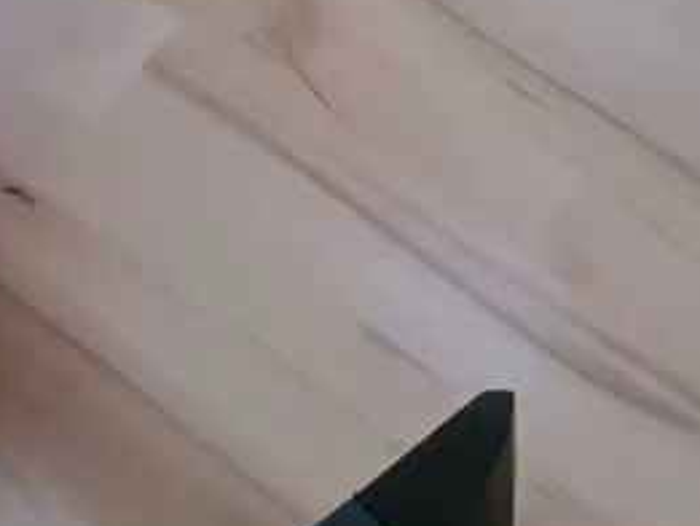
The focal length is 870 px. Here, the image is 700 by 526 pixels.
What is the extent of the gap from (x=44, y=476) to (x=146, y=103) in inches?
4.54

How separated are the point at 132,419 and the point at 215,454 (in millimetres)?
26

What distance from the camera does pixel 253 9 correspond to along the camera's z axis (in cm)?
29.8

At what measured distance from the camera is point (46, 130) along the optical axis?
297mm

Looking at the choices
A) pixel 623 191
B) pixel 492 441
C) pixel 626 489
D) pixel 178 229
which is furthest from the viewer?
pixel 178 229

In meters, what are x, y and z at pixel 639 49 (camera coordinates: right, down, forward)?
(0.093, -0.069, 0.270)

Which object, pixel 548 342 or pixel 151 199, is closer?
pixel 548 342

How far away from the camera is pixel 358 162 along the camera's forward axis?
0.276 meters

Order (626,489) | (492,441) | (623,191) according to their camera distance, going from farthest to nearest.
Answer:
(623,191), (626,489), (492,441)

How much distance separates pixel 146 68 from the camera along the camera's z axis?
29.8 centimetres

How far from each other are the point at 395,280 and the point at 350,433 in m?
0.046

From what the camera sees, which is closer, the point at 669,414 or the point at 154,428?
the point at 669,414

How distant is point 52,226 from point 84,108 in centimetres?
3.9

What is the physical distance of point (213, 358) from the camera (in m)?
0.266

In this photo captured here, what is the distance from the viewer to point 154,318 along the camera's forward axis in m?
0.273

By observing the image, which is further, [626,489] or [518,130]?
[518,130]

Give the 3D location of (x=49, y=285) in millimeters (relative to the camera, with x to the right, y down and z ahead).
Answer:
(-86, 7, 282)

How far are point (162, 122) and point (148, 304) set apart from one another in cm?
5.9

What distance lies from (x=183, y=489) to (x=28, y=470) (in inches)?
1.74

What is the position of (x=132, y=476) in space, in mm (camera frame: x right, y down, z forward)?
(-58, 59, 260)

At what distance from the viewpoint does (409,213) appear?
0.268m

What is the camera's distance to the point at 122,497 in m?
0.259

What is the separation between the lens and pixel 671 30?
0.886ft
